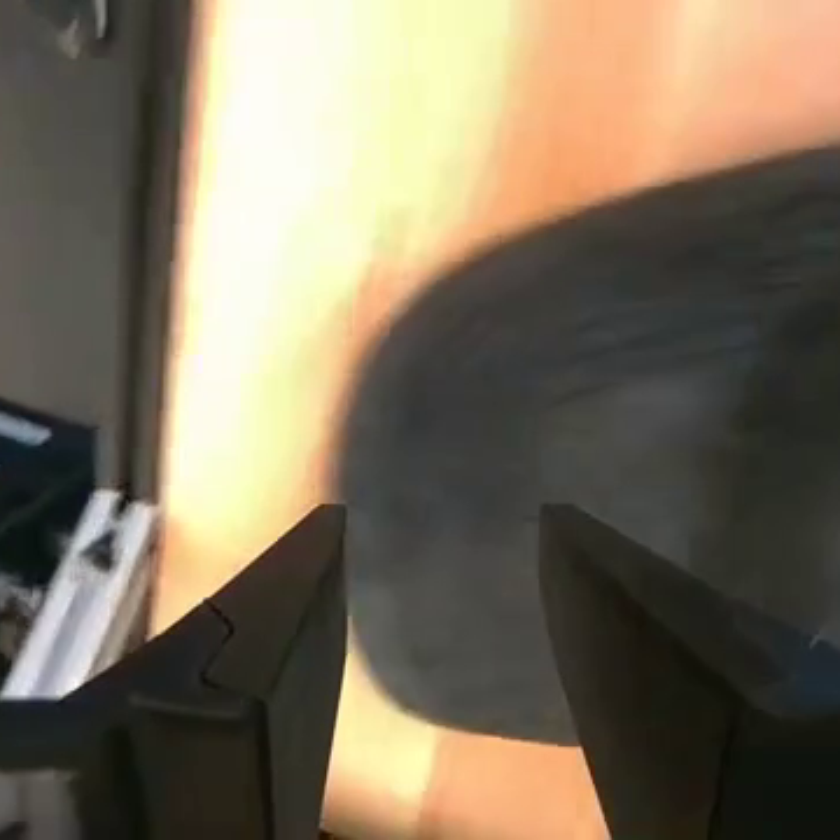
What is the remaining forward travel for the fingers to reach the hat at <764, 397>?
About 2.4 inches, forward only.
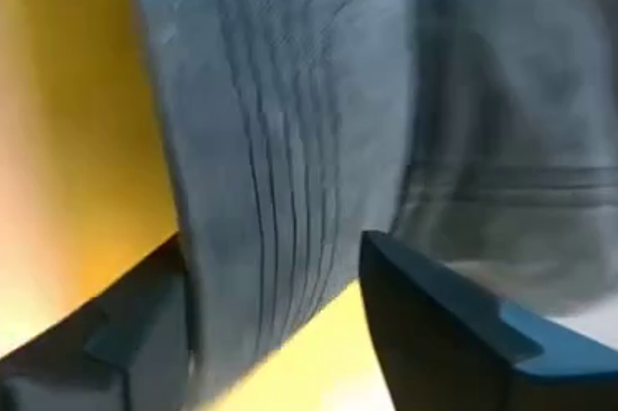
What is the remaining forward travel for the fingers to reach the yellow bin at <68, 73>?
About 3.1 inches, forward only.
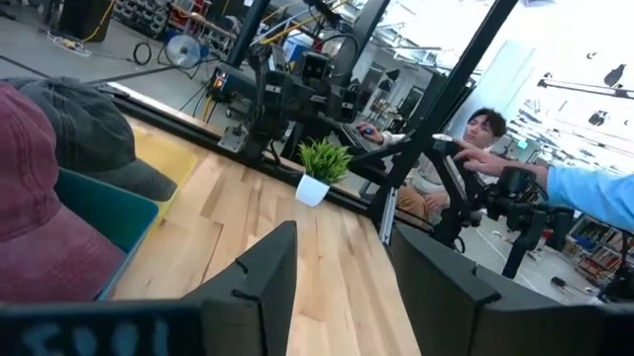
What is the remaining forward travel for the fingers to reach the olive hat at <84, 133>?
About 10.9 inches, forward only.
